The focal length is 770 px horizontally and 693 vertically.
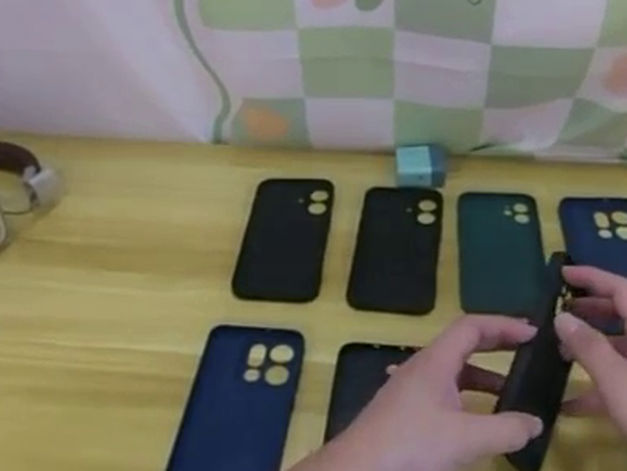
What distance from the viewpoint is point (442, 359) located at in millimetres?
448

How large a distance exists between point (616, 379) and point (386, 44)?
0.38m

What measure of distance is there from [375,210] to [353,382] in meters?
0.20

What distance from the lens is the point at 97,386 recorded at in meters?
0.60

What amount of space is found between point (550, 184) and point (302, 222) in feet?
0.79

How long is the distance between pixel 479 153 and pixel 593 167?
0.11 meters

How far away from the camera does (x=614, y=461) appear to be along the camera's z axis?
1.779ft

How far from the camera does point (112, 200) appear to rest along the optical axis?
75.0 centimetres

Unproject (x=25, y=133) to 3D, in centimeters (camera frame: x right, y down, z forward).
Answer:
(-30.4, -12.2, 83.7)

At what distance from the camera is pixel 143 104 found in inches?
30.59

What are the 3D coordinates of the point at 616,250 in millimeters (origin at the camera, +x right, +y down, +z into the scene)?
(270, 16, 672)

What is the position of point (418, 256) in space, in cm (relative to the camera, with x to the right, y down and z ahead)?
(9.4, 2.0, 68.2)

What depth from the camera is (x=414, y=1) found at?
60.5cm

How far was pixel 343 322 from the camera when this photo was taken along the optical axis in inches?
24.79

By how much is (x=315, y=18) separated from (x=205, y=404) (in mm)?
354

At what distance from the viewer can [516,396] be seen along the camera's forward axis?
1.532 feet

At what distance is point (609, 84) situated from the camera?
647 mm
